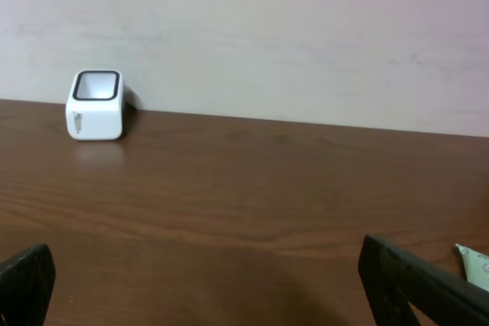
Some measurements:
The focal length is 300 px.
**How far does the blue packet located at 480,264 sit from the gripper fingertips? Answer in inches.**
14.2 in

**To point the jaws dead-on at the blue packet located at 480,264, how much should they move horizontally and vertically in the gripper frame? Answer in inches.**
right by 11.1 in, down by 6.1 in

